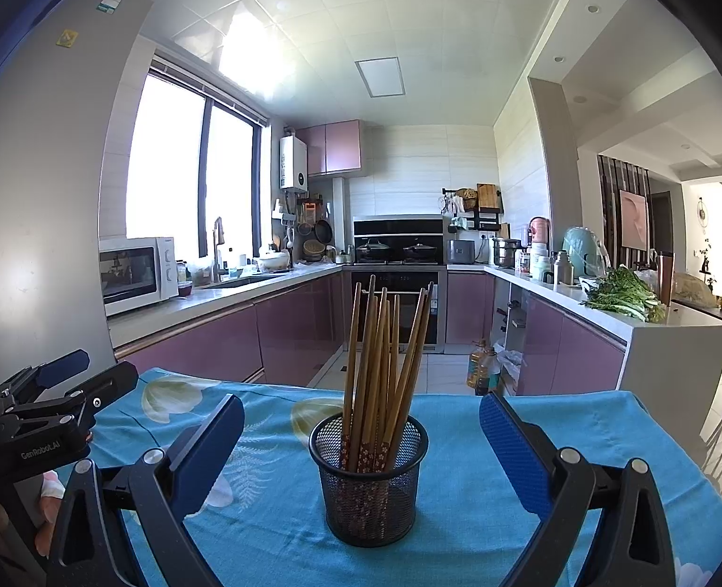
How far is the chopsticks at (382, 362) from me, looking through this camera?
0.24 meters
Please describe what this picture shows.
A black mesh cup of wooden chopsticks stands on a table with a blue floral cloth, between gripper jaws, with a kitchen with purple cabinets behind it.
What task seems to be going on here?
Handling chopsticks in a mesh cup
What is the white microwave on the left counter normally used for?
It is normally used for heating or reheating food.
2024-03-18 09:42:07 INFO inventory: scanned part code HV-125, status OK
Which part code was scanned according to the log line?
HV-125
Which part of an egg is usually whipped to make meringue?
The egg white
